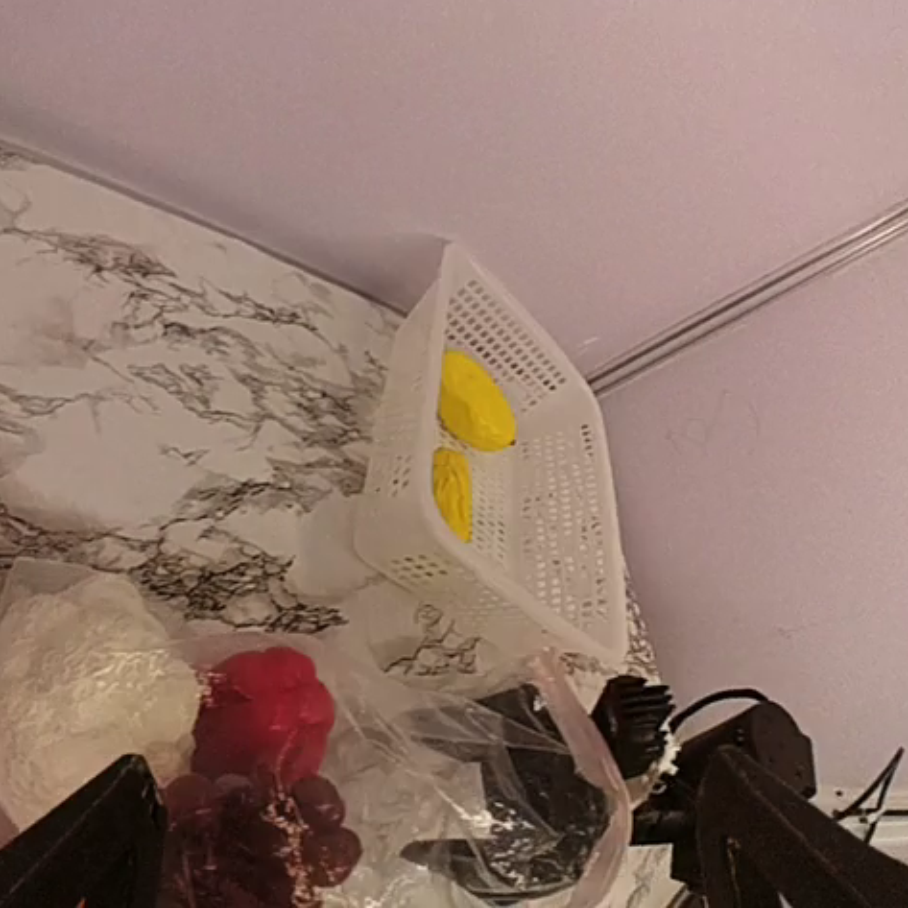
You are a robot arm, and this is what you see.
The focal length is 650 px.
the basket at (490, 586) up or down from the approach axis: down
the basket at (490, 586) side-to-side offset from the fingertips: 4 centimetres right
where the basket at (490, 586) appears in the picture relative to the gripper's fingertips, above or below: above
